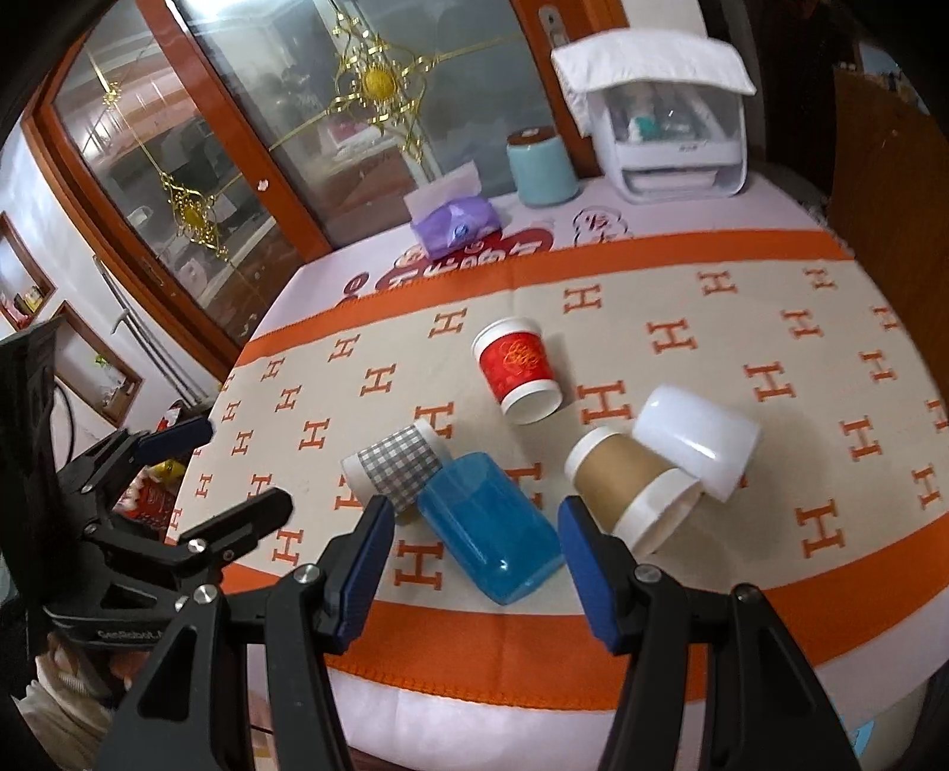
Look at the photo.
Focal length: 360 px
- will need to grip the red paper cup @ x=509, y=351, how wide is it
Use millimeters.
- 56 millimeters
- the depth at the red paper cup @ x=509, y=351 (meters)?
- 0.308 meters
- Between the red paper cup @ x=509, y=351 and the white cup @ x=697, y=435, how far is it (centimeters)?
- 16.8 centimeters
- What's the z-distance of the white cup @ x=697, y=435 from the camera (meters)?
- 0.216 meters
